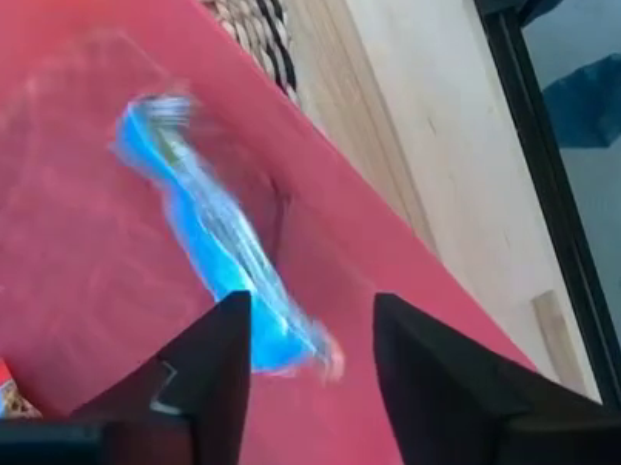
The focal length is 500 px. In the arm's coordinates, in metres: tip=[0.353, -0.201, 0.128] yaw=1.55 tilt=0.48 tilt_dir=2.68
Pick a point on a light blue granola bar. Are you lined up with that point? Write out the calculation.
Light blue granola bar: pixel (210, 230)
Going straight down, the gripper lands at: (259, 298)
Gap right in the image ~ -0.015 m
Gap up in the image ~ 0.023 m
Image right, in the arm's axes = (cos(yaw), sin(yaw)) = (cos(1.55), sin(1.55)) = (0.021, 1.000)
Image up, in the arm's axes = (-sin(yaw), cos(yaw)) = (-1.000, 0.021)
Move = gap right * image right + gap up * image up = -0.015 * (0.021, 1.000) + 0.023 * (-1.000, 0.021) = (-0.023, -0.015) m
Target = tip + move = (0.353, -0.201) + (-0.023, -0.015) = (0.330, -0.216) m
Distance to move = sqrt((-0.023)**2 + (-0.015)**2) = 0.027 m
Lined up (within 0.02 m)? 0.027 >= 0.02, so no
